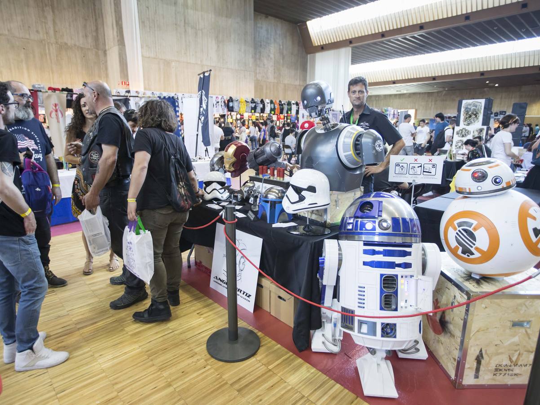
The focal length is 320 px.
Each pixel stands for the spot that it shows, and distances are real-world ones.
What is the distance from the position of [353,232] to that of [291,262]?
0.57 meters

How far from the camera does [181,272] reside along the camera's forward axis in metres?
2.72

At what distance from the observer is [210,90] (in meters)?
9.94

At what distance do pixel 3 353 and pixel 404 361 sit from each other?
8.67 feet

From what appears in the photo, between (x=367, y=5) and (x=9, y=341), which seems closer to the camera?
(x=9, y=341)

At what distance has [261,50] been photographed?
12.1 meters

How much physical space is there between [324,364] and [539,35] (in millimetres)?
14928

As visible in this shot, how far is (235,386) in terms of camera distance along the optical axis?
6.21 feet

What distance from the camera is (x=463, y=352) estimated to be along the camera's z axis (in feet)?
5.89

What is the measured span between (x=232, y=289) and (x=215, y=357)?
18.5 inches

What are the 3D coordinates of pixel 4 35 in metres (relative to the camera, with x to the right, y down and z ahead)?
(-5.91, -3.72, 6.92)

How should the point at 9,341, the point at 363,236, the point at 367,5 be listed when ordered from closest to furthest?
the point at 363,236
the point at 9,341
the point at 367,5

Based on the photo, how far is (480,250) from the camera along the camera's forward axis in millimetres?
1700

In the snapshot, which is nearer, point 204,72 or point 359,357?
point 359,357

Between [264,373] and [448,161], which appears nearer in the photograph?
[264,373]

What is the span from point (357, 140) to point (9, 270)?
2253 millimetres

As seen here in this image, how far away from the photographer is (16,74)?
7.22 metres

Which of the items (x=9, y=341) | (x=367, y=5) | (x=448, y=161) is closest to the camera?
(x=9, y=341)

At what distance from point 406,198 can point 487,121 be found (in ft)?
17.0

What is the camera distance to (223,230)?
2.79 m

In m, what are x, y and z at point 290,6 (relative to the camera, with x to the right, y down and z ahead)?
(0.67, -6.69, 10.92)

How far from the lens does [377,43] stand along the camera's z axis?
41.9 ft

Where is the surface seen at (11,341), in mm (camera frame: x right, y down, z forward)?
(-1680, 902, 2020)
